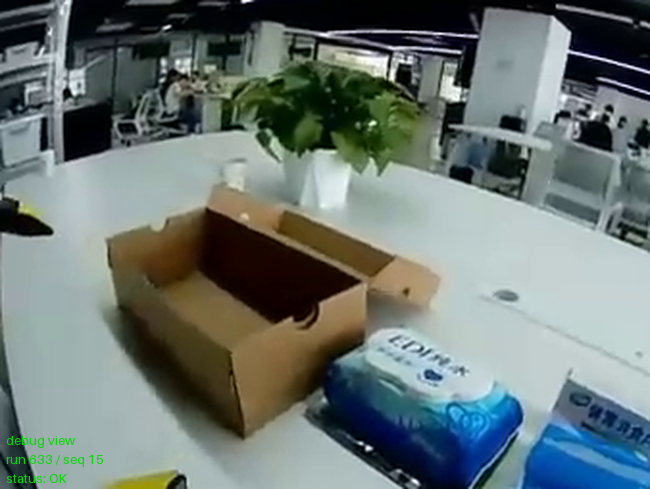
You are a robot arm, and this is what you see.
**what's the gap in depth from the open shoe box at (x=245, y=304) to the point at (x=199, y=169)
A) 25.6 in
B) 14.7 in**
A

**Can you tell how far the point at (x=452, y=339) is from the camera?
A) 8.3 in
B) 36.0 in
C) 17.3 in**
C

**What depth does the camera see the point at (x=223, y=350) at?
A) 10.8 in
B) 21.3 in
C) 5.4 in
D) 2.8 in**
A

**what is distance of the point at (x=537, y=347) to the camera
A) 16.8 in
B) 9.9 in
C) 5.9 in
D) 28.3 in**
A

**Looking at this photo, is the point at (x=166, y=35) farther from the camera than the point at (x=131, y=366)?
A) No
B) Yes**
B

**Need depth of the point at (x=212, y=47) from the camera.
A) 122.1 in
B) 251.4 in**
B

